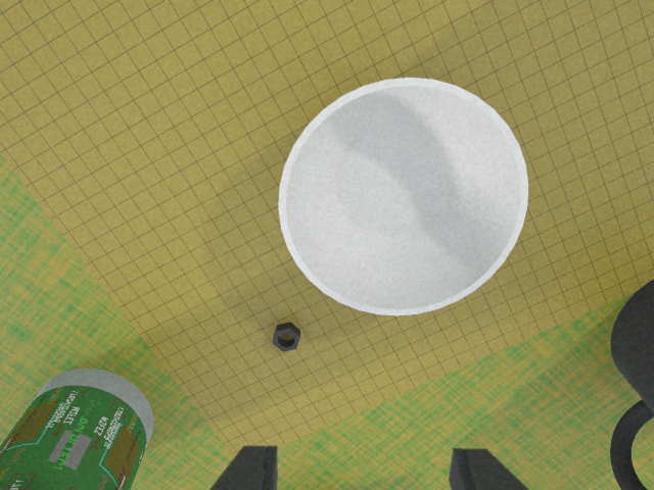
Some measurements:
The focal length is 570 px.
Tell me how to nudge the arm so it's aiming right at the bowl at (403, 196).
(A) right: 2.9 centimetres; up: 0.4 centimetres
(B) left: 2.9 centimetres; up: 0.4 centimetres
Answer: (A) right: 2.9 centimetres; up: 0.4 centimetres
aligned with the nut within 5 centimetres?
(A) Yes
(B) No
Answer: (B) No
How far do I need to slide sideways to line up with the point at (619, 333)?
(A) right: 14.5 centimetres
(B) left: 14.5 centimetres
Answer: (A) right: 14.5 centimetres
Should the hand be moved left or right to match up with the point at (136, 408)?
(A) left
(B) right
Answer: (A) left
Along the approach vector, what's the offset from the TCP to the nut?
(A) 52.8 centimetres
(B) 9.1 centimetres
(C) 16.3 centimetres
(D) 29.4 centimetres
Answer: (C) 16.3 centimetres
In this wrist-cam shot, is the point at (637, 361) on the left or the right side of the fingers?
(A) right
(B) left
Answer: (A) right
